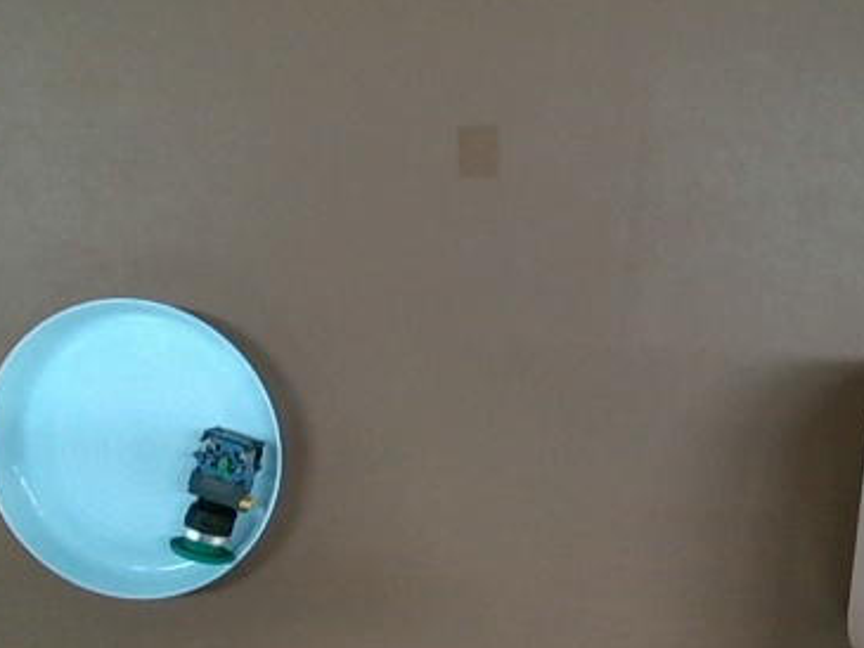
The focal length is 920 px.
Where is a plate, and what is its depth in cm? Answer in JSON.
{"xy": [105, 398], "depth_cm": 56.4}
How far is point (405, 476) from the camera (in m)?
0.567
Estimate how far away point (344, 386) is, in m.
0.559
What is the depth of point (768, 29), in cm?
51.4
